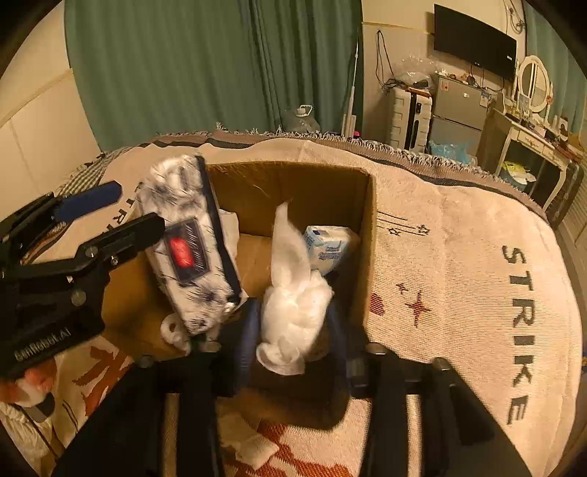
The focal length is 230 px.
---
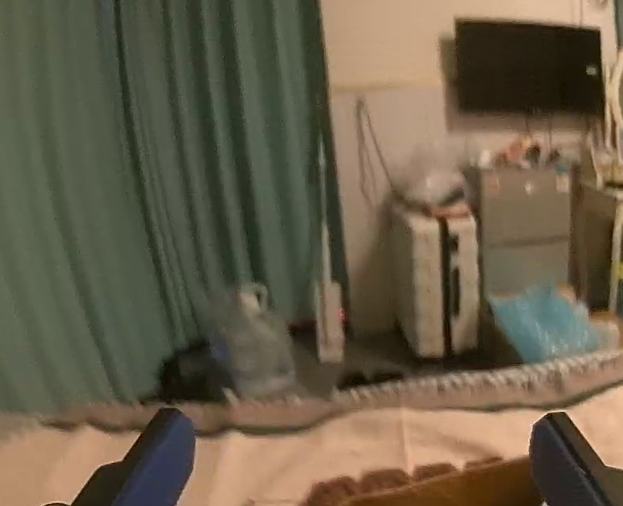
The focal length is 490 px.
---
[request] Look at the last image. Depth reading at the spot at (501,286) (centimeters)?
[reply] Roughly 184.4 cm.
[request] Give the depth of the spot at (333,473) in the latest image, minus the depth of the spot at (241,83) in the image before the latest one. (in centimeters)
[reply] -85.4 cm.
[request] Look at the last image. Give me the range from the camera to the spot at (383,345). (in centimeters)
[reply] Roughly 220.6 cm.
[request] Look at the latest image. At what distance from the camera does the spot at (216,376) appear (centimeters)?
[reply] Roughly 197.8 cm.
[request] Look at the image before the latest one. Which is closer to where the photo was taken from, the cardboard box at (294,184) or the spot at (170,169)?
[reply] The spot at (170,169).
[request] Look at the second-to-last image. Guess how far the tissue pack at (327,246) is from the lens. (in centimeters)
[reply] Roughly 15.1 cm.
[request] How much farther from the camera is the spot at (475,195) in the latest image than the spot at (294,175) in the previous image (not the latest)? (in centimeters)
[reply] 160.9 cm.
